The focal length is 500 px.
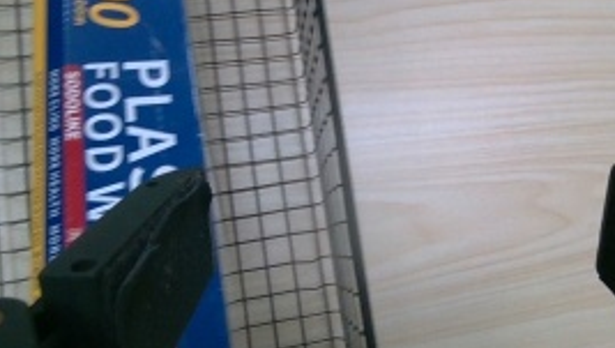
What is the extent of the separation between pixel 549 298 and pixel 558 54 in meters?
0.139

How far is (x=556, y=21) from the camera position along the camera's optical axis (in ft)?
0.918

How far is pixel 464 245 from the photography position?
256 millimetres

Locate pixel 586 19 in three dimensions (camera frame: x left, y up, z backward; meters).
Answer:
(-0.168, 0.093, -0.282)

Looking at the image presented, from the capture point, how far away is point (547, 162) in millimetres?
267

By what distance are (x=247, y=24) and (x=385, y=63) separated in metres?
0.075

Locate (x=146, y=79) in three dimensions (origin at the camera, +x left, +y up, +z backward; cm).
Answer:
(5.0, 3.0, -16.1)

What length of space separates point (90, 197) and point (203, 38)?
0.431 ft

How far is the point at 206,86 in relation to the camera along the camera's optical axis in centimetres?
25.6

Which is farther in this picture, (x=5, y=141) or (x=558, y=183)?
(x=558, y=183)

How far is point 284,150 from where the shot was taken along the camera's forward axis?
0.255m

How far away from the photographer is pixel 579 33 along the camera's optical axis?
0.920ft

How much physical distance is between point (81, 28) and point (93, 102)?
0.025 metres

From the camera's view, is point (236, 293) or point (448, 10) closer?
point (236, 293)

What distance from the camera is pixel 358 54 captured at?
0.265m

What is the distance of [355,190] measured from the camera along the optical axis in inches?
10.05

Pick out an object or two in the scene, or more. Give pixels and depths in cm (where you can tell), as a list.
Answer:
- blue food-wrap box (116, 104): 15.8 cm
- wire basket (312, 116)
